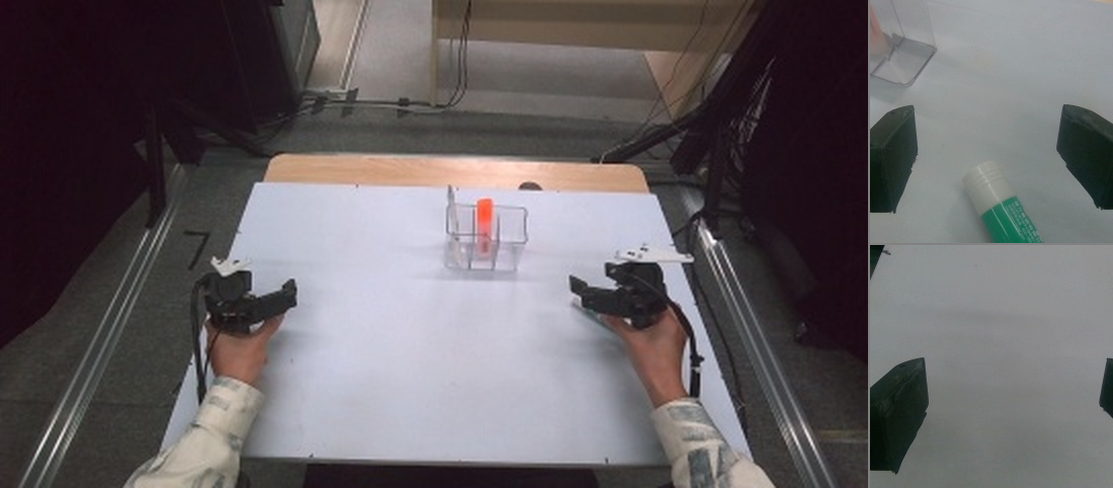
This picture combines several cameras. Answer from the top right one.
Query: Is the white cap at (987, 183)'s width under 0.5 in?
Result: nope
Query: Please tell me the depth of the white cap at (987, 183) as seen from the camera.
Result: about 5.2 in
